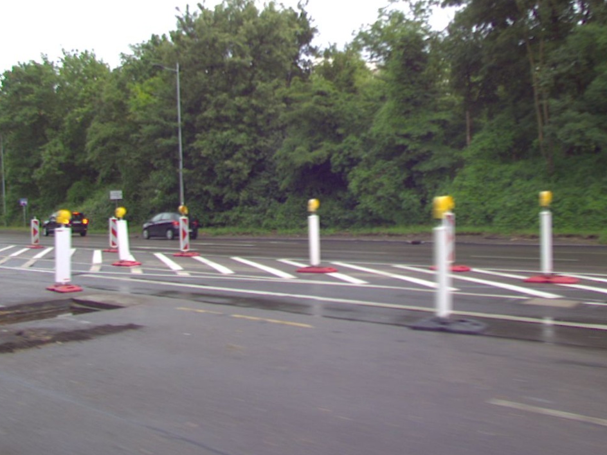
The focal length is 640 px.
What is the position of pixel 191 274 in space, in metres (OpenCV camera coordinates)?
(-2.69, 1.10, 15.54)

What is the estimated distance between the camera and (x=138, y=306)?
10.7 meters

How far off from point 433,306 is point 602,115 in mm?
17525

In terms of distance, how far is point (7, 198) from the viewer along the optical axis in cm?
6656

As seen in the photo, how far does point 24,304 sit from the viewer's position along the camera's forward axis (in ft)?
37.7

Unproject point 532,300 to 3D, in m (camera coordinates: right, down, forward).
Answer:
(3.45, 1.07, 9.60)

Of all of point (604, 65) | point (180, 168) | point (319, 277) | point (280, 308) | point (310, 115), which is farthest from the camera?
point (180, 168)

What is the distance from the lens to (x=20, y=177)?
202ft

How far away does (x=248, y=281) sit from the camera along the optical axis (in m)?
13.7

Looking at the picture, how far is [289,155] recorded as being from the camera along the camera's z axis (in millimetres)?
32071

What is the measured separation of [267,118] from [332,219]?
1020 centimetres

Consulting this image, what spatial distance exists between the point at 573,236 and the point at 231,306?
16.5 m

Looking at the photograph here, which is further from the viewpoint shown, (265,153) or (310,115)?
(265,153)

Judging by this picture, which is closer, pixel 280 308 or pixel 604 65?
pixel 280 308

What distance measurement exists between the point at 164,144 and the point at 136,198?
12.8m

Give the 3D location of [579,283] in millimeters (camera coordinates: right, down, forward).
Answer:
(4734, 929, 10920)

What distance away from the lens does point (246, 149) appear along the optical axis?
1434 inches

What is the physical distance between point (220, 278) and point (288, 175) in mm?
20559

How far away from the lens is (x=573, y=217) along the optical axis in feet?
76.9

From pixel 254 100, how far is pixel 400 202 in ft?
41.8

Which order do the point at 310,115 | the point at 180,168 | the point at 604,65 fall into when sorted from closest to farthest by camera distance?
the point at 604,65, the point at 310,115, the point at 180,168

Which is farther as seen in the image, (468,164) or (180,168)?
(180,168)

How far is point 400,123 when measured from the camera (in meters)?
29.9
